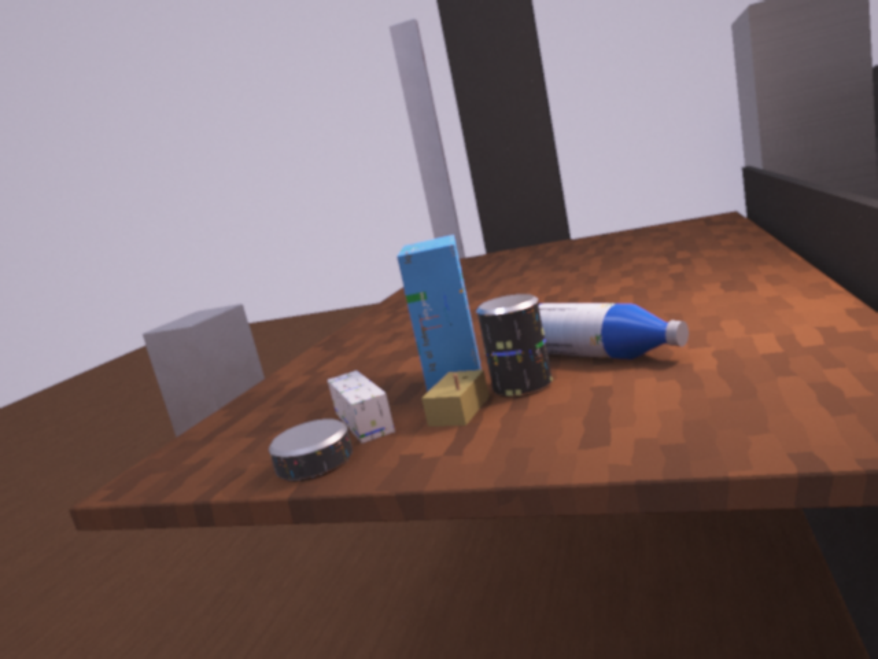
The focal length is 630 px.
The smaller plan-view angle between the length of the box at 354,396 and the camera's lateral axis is 68°.
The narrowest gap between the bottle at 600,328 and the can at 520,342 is 0.052 meters.
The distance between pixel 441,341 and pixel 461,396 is 0.109 meters.
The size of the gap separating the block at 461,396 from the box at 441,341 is 0.009 meters.
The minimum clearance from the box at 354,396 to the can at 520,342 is 0.133 meters.
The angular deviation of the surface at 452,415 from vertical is 0°.
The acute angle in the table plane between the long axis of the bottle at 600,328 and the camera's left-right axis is 46°.
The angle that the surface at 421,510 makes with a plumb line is 0°.
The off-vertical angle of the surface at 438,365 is 0°.
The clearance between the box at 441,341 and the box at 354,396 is 0.068 meters.
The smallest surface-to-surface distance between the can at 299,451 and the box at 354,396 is 0.015 meters.
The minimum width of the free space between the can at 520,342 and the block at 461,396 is 0.007 meters.
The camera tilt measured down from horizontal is 13°.
